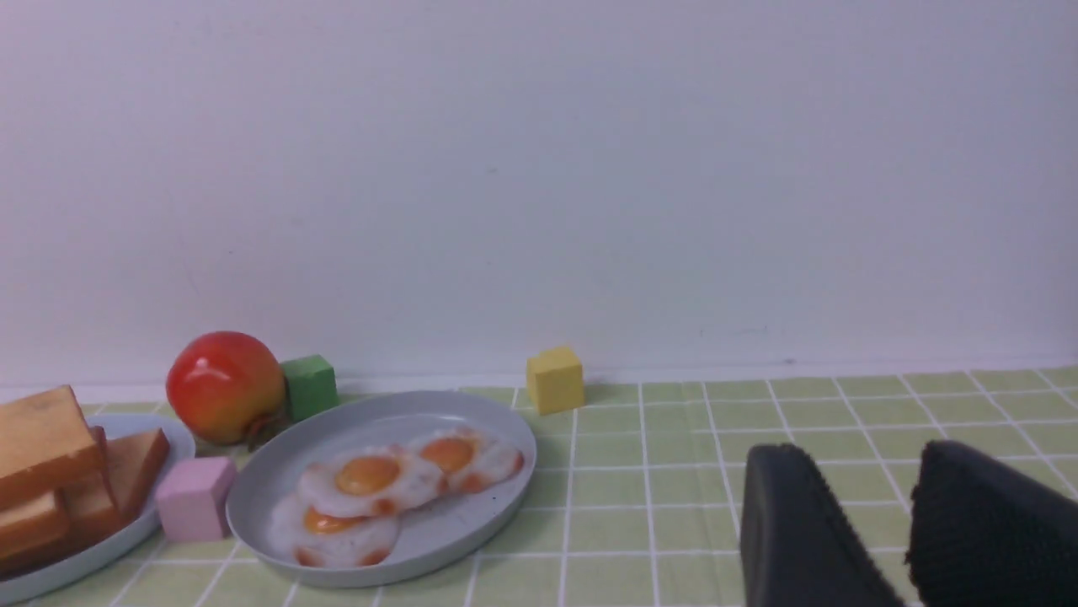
Prompt: If the arm must stay on the far side of the yellow block at (556, 369) from the egg at (331, 542), which side of the yellow block at (556, 369) should it be on, right or left?
Response: right

Prompt: Tapping the yellow block at (556, 369) on its left side as the camera sees it: will that move the yellow block at (556, 369) away from the egg at (331, 542)?
Response: yes

